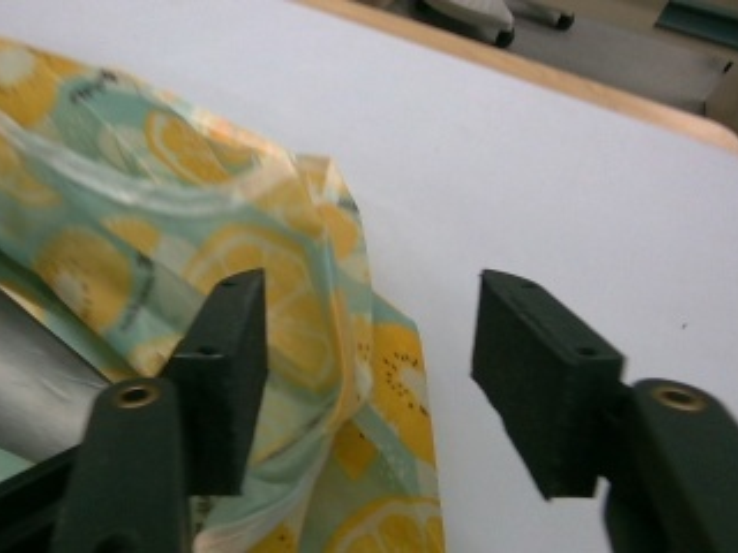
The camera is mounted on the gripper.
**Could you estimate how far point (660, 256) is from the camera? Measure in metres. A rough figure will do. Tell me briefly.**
From where the picture was taken, point (660, 256) is about 0.26 metres away.

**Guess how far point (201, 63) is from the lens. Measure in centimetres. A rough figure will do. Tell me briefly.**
Along the camera's viewing axis, point (201, 63) is 30 centimetres out.

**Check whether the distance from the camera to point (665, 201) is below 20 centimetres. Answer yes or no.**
No

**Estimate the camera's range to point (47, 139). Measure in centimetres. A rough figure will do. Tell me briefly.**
The camera sees point (47, 139) at a depth of 16 centimetres.

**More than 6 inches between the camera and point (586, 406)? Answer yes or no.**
No

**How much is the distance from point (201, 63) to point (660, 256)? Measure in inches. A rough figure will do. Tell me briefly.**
Measured in 3D, the distance from point (201, 63) to point (660, 256) is 11 inches.

